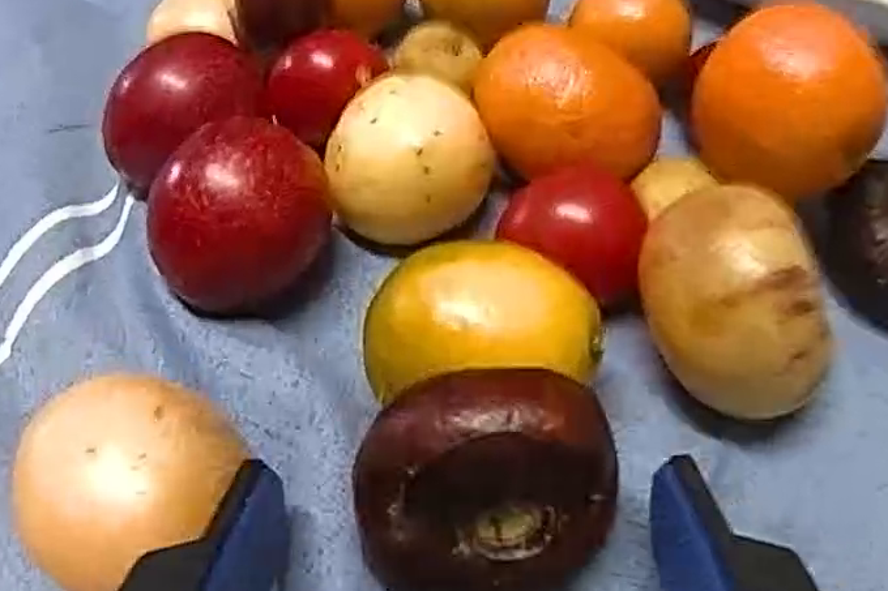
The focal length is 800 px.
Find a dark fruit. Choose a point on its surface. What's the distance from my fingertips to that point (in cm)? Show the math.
Where the fingertips would meet: at (478, 492), depth ≈ 12.9 cm
Dark fruit: at (483, 482), depth ≈ 10.7 cm
Forward = object depth - fingertip depth = 10.7 - 12.9 = -2.2 cm
Right of the fingertips ≈ 0.1 cm
Down from the fingertips ≈ -0.8 cm
Distance = √(forward² + right² + down²) = √((-2.2)² + 0.1² + (-0.8)²) = 2.3 cm
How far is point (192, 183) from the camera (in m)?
0.150
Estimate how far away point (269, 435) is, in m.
0.143
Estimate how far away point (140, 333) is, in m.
0.160
